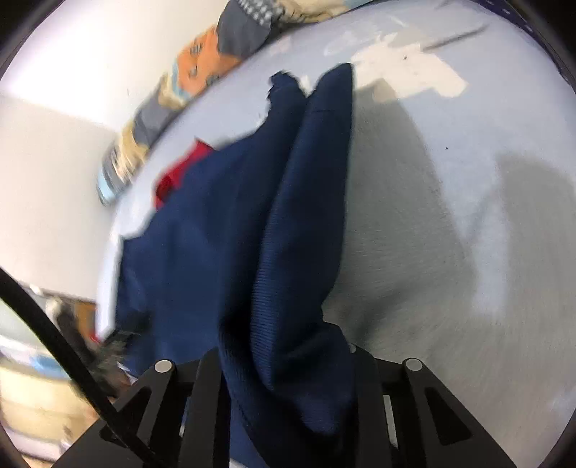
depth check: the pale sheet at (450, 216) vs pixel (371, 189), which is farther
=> pixel (371, 189)
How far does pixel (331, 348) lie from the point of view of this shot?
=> 7.7 cm
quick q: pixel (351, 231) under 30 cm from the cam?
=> yes
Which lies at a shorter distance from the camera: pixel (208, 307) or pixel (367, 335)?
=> pixel (367, 335)
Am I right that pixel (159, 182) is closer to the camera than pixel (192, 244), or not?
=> no
